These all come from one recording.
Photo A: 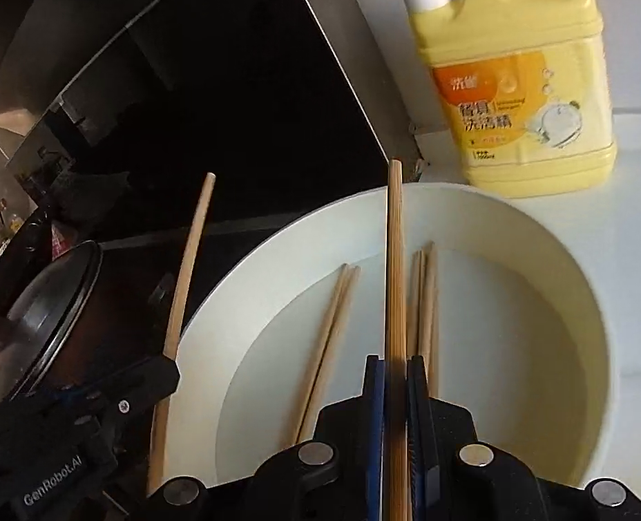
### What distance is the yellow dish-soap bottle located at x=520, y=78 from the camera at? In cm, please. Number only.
25.3

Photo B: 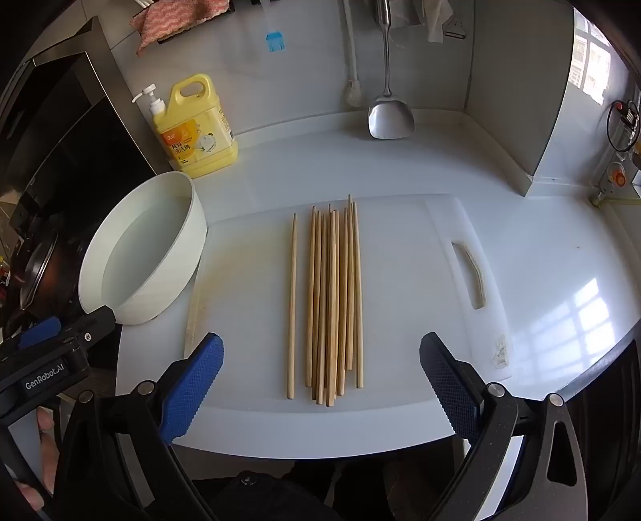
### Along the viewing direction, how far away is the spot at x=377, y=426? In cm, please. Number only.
20.1

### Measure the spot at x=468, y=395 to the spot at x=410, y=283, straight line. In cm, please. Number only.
21.3

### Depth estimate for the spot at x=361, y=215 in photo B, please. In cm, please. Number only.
32.6

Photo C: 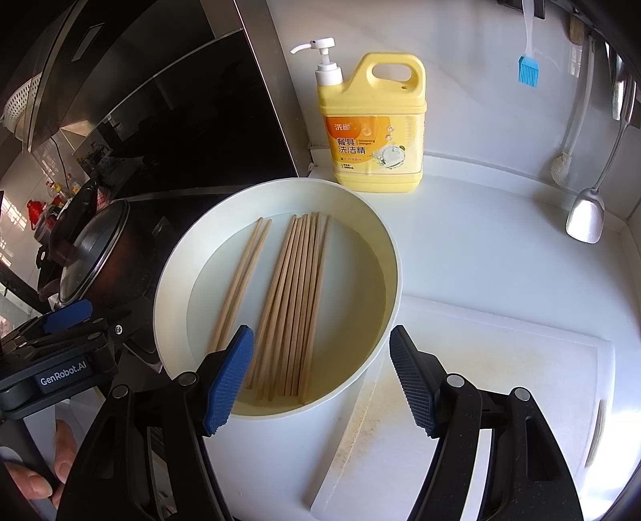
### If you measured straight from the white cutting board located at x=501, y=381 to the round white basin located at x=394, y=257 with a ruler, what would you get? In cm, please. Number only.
18.0

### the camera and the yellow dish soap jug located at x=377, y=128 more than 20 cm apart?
Yes.

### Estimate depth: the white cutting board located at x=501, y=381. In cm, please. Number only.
19.1

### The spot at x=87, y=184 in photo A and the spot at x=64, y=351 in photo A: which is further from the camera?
spot at x=87, y=184 in photo A

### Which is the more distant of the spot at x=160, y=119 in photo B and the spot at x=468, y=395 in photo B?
spot at x=160, y=119 in photo B

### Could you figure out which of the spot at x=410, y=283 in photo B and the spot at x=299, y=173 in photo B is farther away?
spot at x=299, y=173 in photo B

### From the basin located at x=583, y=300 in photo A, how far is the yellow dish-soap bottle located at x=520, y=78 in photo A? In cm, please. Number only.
16.4

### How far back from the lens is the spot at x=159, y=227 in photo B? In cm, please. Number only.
37.1

